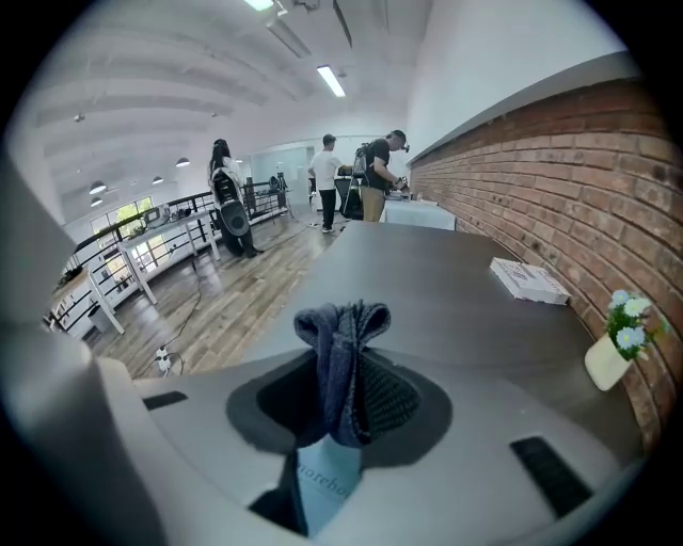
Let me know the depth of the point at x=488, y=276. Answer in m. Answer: about 0.37 metres
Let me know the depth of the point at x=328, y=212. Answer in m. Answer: about 2.89 metres
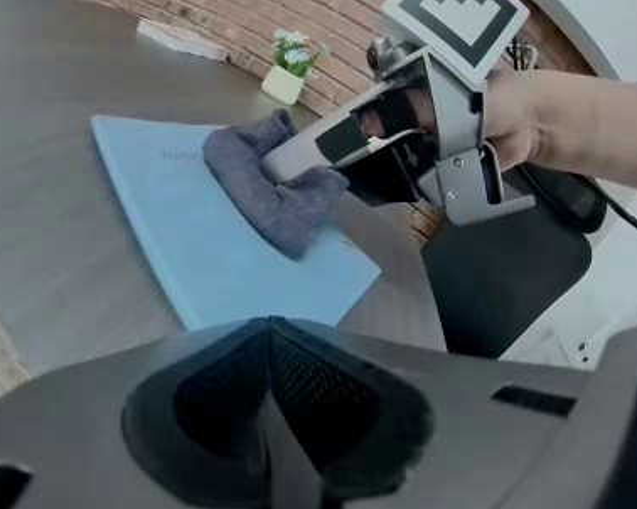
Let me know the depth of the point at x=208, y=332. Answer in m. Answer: about 0.09 metres
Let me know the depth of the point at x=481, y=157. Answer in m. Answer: about 0.15 metres
